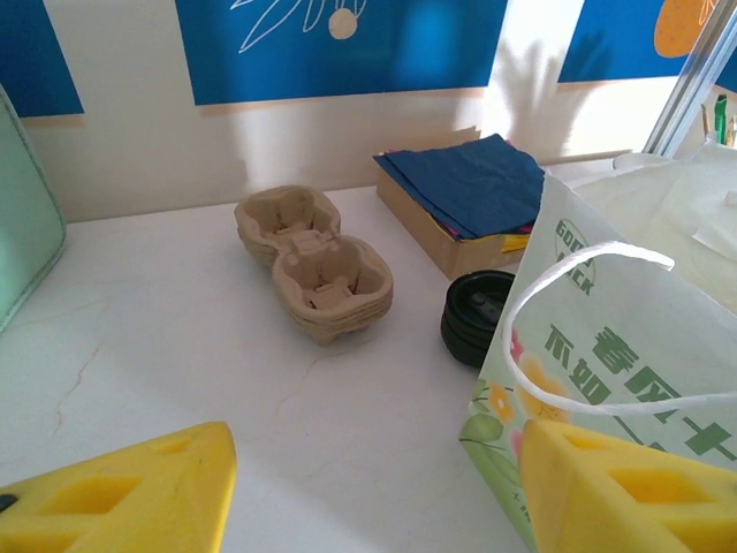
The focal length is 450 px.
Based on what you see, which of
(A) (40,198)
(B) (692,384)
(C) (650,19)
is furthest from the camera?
(C) (650,19)

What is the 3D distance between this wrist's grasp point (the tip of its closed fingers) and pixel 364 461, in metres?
0.300

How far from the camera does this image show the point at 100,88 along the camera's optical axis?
0.515 metres

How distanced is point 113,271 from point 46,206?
95 millimetres

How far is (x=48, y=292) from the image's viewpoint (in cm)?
48.5

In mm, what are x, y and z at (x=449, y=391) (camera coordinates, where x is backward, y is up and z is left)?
(-425, -108, -75)

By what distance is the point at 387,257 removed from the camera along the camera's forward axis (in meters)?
0.563

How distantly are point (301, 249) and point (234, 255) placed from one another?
0.132 m

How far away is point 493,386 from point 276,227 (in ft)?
1.076

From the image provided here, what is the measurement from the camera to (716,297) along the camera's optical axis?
0.270 m

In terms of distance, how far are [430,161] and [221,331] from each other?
1.132 feet

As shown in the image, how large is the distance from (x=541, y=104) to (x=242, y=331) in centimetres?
59.1

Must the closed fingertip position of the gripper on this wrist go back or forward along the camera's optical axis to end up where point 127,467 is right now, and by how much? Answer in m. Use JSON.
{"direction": "back", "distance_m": 0.021}

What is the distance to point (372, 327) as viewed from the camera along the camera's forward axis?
1.566ft

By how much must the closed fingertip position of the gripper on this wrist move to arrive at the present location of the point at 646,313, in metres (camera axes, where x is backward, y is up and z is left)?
(-0.083, 0.020, -0.108)

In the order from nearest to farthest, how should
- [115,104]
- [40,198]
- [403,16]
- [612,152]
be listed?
[40,198] → [115,104] → [403,16] → [612,152]

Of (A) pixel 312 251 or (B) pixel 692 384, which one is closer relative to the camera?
(B) pixel 692 384

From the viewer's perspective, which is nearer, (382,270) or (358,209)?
(382,270)

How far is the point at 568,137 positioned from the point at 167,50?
2.116 feet

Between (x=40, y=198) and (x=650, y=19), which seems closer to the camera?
(x=40, y=198)

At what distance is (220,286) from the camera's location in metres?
0.509

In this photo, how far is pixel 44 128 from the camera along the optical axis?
0.524 m

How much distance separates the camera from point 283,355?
44.4 centimetres

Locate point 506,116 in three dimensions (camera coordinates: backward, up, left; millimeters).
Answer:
(-723, 255, -219)

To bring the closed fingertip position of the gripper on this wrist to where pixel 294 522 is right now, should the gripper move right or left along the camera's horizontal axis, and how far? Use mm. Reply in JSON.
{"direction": "left", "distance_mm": 57}

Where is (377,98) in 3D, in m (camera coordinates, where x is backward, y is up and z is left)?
(-0.632, 0.248, -0.011)

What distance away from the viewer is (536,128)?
0.756 meters
